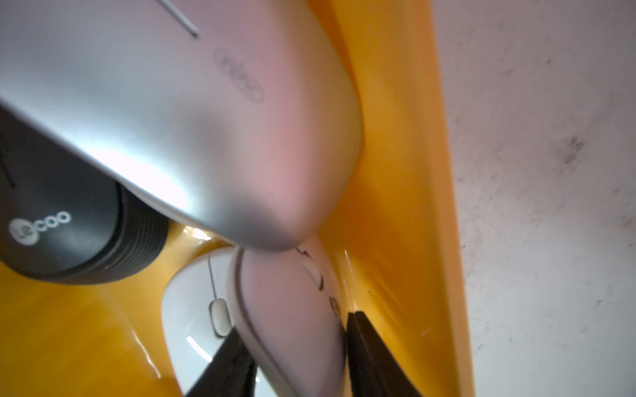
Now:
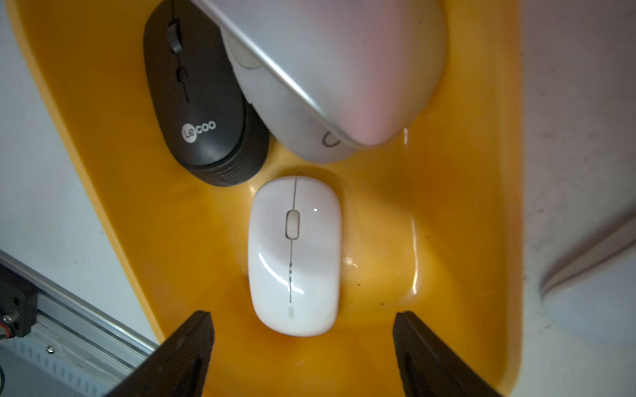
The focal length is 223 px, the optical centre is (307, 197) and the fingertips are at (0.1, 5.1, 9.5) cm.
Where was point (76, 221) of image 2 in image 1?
out of view
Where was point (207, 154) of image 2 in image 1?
[66, 255]
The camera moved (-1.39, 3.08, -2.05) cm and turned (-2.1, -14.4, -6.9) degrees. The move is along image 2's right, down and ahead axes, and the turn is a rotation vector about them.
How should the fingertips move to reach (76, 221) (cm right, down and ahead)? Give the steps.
Same point in image 1: out of view, so can't triangulate
Depth ≈ 20.6 cm
Right of the camera = (x - centre x) × depth / focal length = (76 - 307) × 20.6 / 223 = -21.3 cm
Down from the camera = (y - centre y) × depth / focal length = (221 - 197) × 20.6 / 223 = 2.2 cm
Offset = (right, down, depth) - fingertips = (-21.3, 2.2, 20.6) - (0.1, 5.1, 9.5) = (-21.4, -2.9, 11.1) cm
Is that point where the fingertips would close? no
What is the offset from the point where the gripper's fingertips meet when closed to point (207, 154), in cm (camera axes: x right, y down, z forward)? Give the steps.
Same point in image 1: (66, 255)
Lens distortion: small, but non-square pixels can throw off triangulation
Depth ≈ 12.7 cm
Right of the camera = (x - centre x) × depth / focal length = (207 - 307) × 12.7 / 223 = -5.7 cm
Down from the camera = (y - centre y) × depth / focal length = (154 - 197) × 12.7 / 223 = -2.4 cm
Offset = (right, down, depth) - fingertips = (-5.7, -2.4, 12.7) - (0.1, 5.1, 9.5) = (-5.8, -7.5, 3.2) cm
Is that point where the fingertips would close? no
